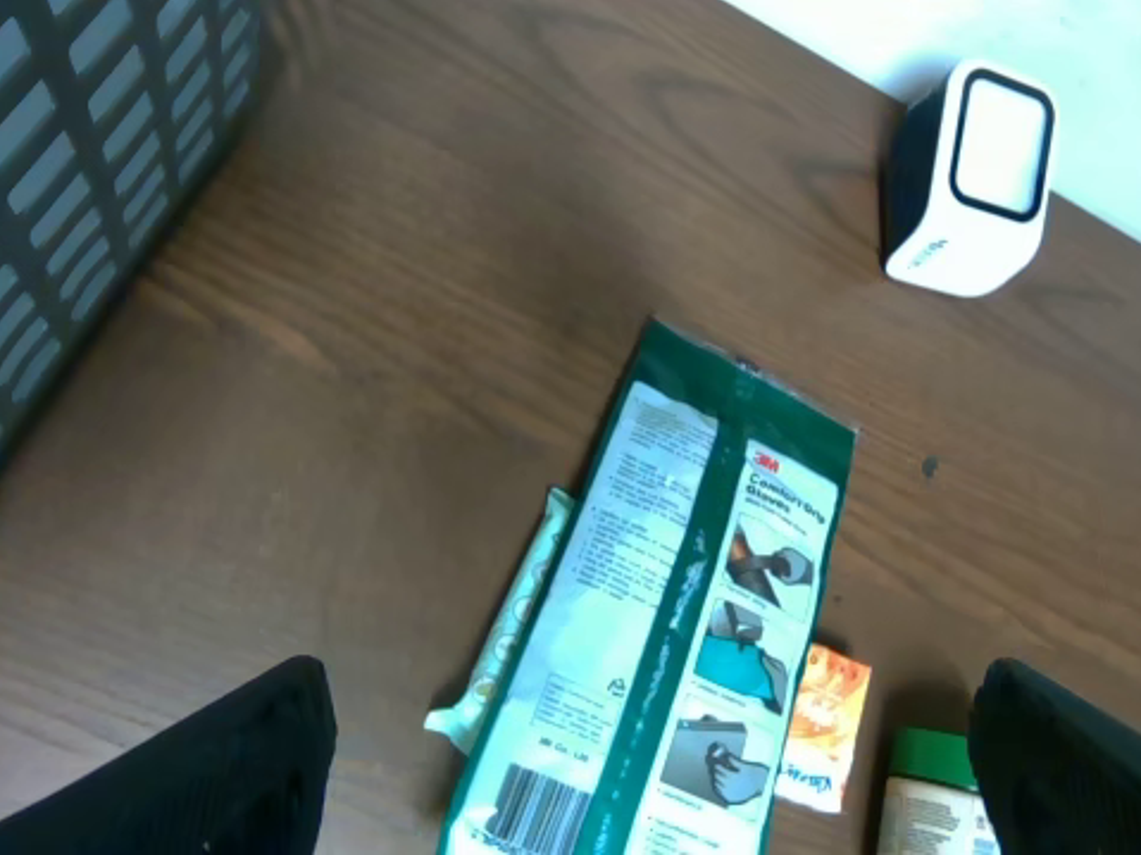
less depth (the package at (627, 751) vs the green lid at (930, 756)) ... package
